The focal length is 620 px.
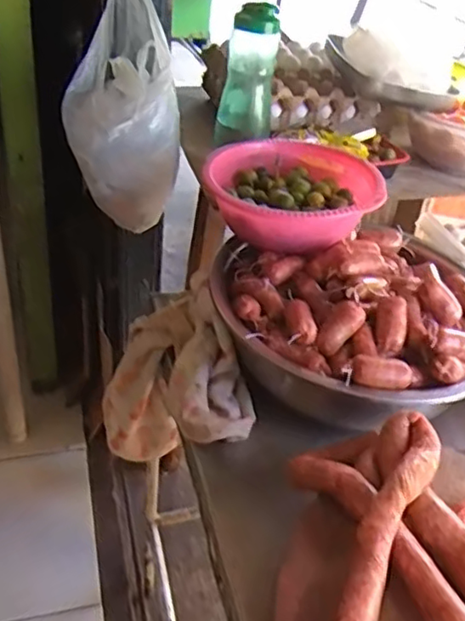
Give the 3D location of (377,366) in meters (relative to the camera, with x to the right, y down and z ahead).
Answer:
(0.153, 0.058, 0.669)

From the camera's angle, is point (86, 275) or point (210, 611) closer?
point (210, 611)

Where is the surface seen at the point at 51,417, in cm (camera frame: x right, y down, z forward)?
(-47.6, 27.9, 164.1)

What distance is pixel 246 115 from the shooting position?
104.0 cm

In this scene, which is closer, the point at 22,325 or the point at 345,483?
the point at 345,483

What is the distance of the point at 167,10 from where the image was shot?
1090mm

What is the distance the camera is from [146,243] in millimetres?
1498

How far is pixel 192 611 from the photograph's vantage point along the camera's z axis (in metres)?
1.346

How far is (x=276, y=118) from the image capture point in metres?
1.060

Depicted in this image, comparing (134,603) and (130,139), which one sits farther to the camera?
(134,603)

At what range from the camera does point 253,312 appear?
0.729 m

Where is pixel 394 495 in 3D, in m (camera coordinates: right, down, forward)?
(0.132, 0.150, 0.525)

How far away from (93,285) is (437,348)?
3.678 feet

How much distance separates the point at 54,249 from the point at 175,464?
2.056ft

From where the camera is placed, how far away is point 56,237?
5.085 ft

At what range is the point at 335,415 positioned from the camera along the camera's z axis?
0.767 meters

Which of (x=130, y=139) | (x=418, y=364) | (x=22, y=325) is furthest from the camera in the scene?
(x=22, y=325)

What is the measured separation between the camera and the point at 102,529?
1.350 meters

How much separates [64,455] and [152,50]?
1.000m

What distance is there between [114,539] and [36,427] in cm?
43.3

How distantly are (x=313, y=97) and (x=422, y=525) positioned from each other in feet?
2.473

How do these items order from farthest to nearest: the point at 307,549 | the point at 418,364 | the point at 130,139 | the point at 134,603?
1. the point at 134,603
2. the point at 130,139
3. the point at 418,364
4. the point at 307,549

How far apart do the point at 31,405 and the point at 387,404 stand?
3.990ft
